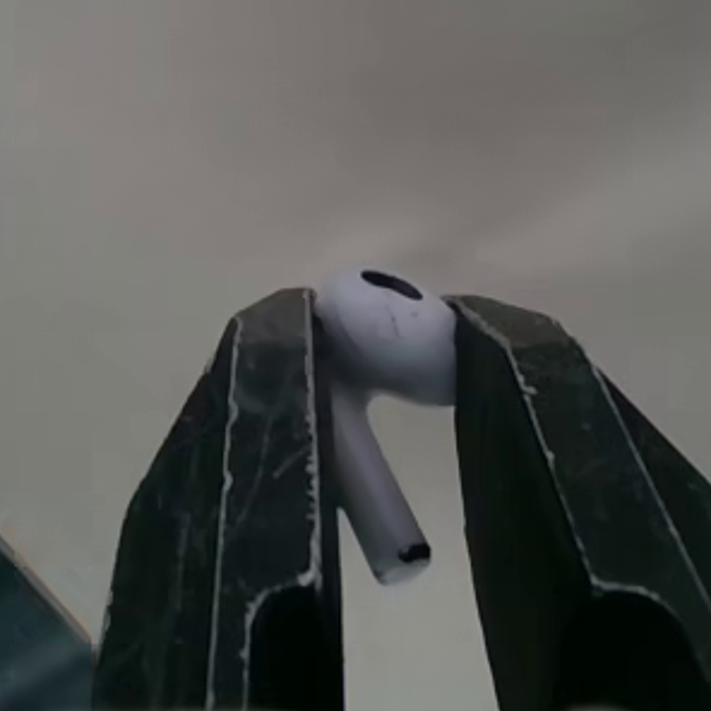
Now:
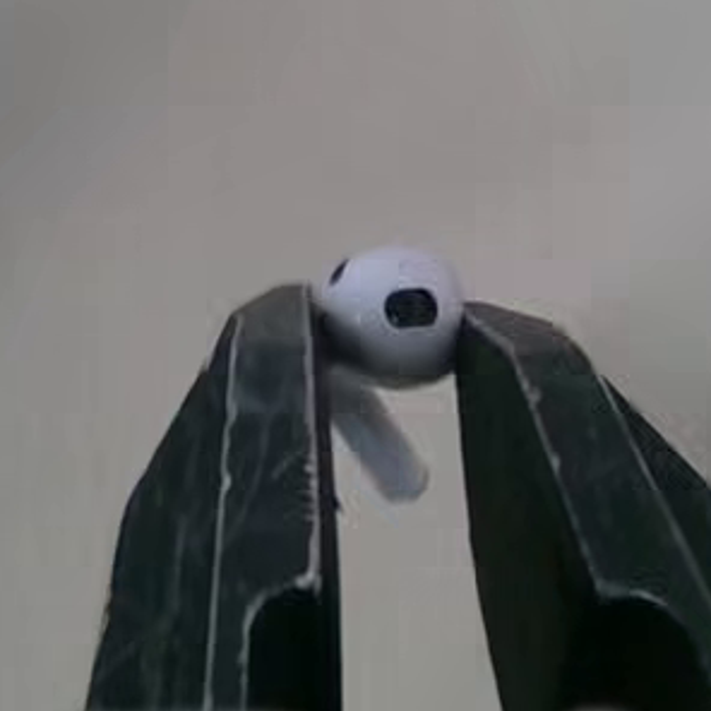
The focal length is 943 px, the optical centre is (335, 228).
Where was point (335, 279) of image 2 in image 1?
moved
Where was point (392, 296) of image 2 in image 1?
moved
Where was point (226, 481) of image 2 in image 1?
on the gripper
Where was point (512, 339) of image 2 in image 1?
on the gripper
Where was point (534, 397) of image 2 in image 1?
on the gripper
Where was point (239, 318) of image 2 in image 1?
on the gripper
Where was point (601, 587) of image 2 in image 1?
on the gripper
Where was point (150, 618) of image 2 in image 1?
on the gripper
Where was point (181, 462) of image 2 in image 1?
on the gripper
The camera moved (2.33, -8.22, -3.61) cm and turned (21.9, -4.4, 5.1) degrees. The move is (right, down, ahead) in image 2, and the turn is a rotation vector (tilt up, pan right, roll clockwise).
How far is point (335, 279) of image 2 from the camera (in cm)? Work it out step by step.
Match in image 1: it moved, so can't triangulate
Depth ≈ 9.7 cm
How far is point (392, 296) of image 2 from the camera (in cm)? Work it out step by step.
Match in image 1: it moved, so can't triangulate
Depth ≈ 9.4 cm
